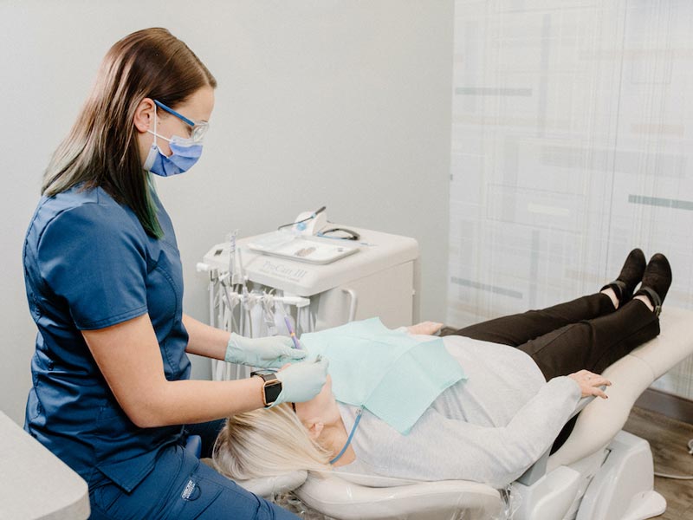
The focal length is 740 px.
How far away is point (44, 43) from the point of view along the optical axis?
1911 mm

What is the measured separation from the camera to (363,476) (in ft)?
4.82

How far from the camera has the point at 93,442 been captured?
1197mm

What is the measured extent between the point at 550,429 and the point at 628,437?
1.89ft

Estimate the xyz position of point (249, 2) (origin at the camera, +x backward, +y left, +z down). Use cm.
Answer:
(-230, 30, -80)

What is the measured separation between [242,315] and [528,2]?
1.61 metres

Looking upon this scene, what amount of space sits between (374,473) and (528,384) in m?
0.52

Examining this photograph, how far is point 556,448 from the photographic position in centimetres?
173

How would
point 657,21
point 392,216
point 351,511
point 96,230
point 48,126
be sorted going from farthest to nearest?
point 392,216 → point 657,21 → point 48,126 → point 351,511 → point 96,230

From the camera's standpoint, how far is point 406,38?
9.36ft

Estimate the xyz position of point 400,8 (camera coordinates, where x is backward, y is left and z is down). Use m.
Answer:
(-2.80, -0.20, -0.95)

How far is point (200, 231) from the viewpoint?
2.33m

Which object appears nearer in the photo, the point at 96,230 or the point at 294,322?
the point at 96,230

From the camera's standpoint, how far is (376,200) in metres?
2.89

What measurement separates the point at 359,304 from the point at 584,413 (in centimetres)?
69

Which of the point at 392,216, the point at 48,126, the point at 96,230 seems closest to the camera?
the point at 96,230

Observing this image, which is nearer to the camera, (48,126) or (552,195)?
(48,126)

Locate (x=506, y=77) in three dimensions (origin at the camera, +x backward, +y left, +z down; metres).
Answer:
(-2.91, -0.63, -0.71)

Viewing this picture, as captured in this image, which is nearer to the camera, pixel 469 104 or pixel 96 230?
pixel 96 230

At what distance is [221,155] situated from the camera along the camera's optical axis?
2328 millimetres

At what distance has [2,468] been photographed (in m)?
0.83

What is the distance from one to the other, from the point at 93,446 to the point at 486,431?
2.58 feet

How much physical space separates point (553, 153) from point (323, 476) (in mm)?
1812
